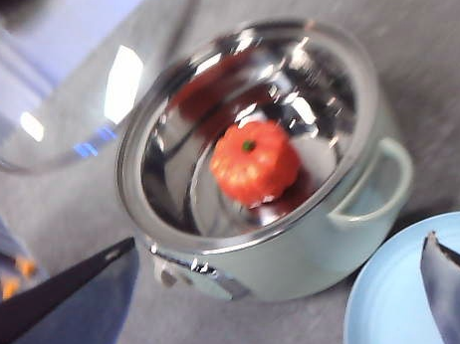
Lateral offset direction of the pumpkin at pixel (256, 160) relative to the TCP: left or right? Left.
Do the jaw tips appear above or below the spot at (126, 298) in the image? The jaw tips appear above the spot at (126, 298) in the image.
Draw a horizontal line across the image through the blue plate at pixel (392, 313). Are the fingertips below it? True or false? False.
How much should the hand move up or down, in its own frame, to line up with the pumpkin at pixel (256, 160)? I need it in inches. The up/down move of the end effector in its own frame that lines it up with the pumpkin at pixel (256, 160) is 3 in down.
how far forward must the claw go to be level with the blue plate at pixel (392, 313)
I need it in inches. Approximately 7 in.
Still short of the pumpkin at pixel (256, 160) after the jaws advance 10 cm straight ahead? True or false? True
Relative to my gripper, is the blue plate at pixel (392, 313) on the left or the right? Right, that's it.
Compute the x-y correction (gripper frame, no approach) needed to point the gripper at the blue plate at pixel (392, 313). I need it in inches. It's 4 in to the right and 7 in down in the gripper's frame.
